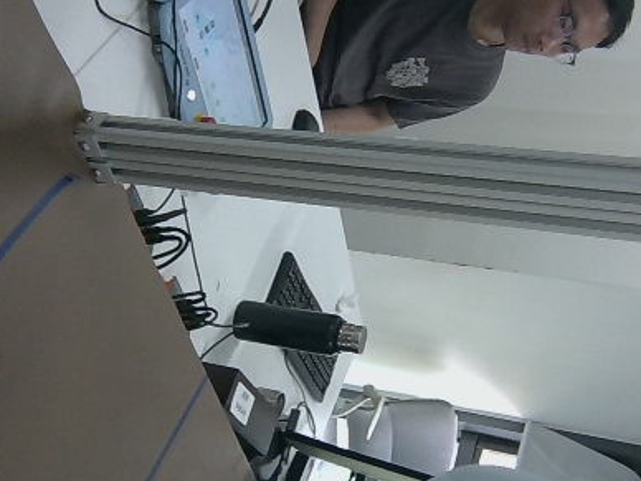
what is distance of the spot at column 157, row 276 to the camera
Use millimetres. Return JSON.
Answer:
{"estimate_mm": 887}
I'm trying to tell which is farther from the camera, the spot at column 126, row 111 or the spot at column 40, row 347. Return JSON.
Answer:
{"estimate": "spot at column 126, row 111"}
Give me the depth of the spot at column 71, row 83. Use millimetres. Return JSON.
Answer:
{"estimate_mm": 710}
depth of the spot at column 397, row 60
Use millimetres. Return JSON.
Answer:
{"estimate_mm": 1789}
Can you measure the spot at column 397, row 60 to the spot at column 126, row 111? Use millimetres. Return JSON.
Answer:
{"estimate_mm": 956}
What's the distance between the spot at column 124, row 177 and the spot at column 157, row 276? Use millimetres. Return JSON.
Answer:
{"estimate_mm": 178}
